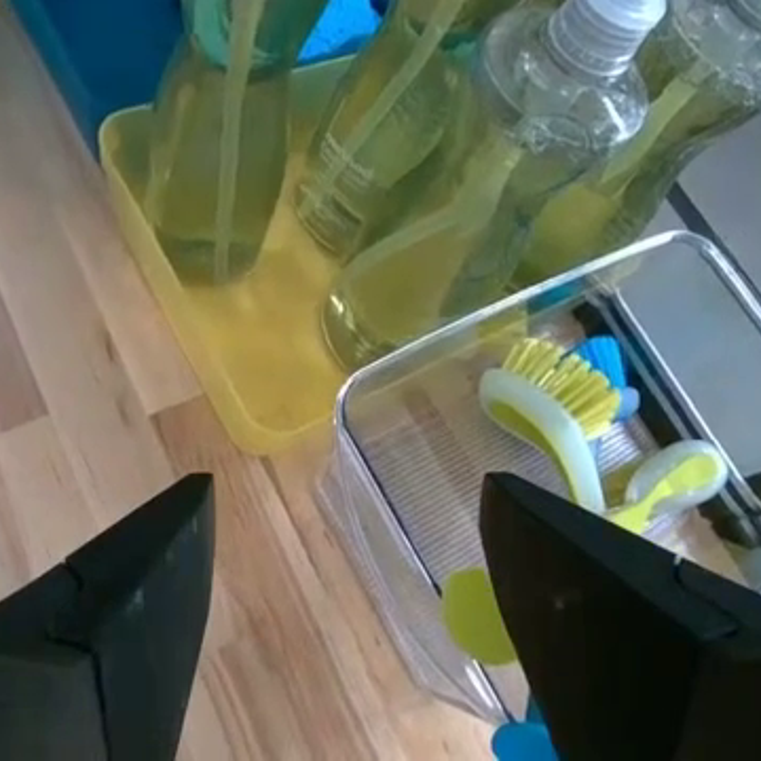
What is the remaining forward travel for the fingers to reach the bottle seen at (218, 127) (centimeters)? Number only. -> 23.0
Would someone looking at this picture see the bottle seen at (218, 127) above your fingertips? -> yes
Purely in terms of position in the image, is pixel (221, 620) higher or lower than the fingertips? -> lower
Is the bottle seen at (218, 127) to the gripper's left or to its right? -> left
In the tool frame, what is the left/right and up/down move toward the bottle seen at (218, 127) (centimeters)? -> 4.5 left and 5.3 up
